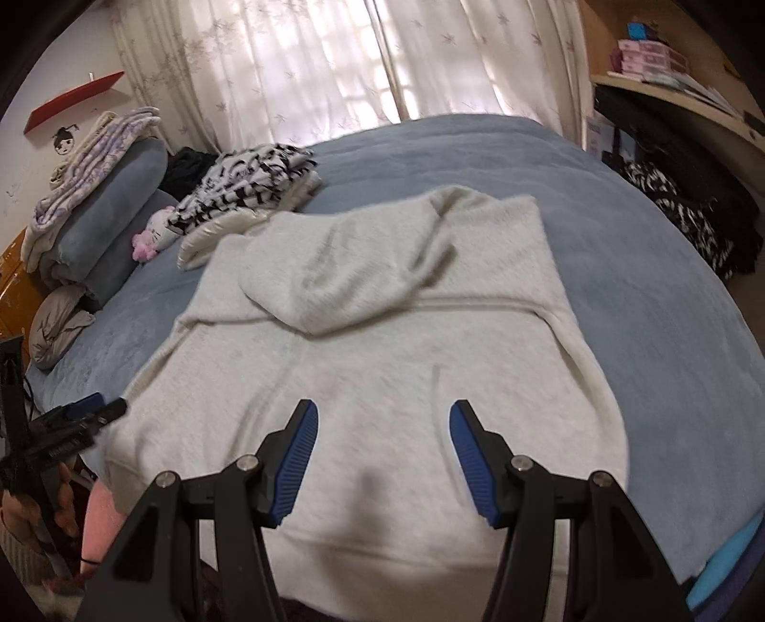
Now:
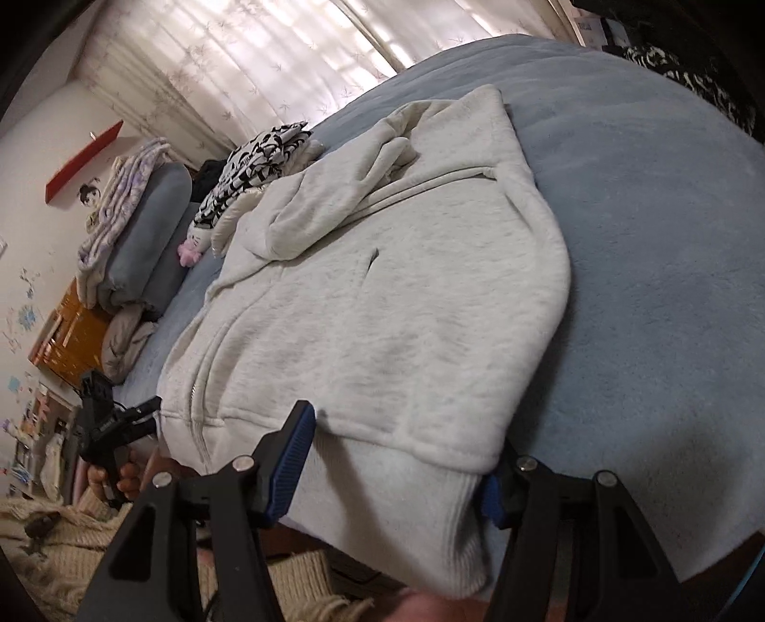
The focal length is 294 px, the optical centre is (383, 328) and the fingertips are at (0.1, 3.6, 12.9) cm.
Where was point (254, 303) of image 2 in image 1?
[283, 385]
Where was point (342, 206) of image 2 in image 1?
[390, 296]
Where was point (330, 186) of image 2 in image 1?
[372, 263]
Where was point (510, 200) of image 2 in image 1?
[566, 356]
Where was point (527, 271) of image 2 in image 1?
[591, 435]
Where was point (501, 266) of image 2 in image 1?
[570, 425]
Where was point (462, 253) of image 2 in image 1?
[536, 402]
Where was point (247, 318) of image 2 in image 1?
[283, 407]
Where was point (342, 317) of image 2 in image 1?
[425, 446]
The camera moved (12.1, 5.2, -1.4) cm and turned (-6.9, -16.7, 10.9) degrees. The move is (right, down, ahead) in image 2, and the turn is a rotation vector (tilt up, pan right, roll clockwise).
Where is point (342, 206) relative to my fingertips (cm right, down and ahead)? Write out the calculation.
In image 1: (390, 296)
Lens distortion: small
With the camera's turn undone = (390, 296) rotated by (6.9, 16.7, -10.9) degrees = (469, 248)
Parallax in x = 469 - 342 = 127 px
Pixels from centre = 469 - 383 = 86 px
Depth = (focal length * move right - pixels from centre * move ahead) / parallax = (294 * 12.1 - 86 * (-1.4)) / 127 = (3557.4 - (-120.4)) / 127 = 3677.8 / 127 = 29.0 cm
Right of the camera ≈ -4.4 cm
Down from the camera ≈ -13.0 cm
Offset = (right, down, depth) - fingertips = (-4.4, -13.0, 29.0) - (0.1, 3.6, 12.9) = (-4.5, -16.6, 16.1) cm
Between the fingers? no
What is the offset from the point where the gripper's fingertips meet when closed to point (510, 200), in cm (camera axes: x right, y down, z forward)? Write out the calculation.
In image 1: (566, 356)
Lens distortion: too large to triangulate
Depth by eye ≈ 16.9 cm
Right of the camera ≈ 8.4 cm
Down from the camera ≈ -8.6 cm
Offset = (right, down, depth) - fingertips = (8.4, -8.6, 16.9) - (0.1, 3.6, 12.9) = (8.3, -12.2, 4.0) cm
Between the fingers? no
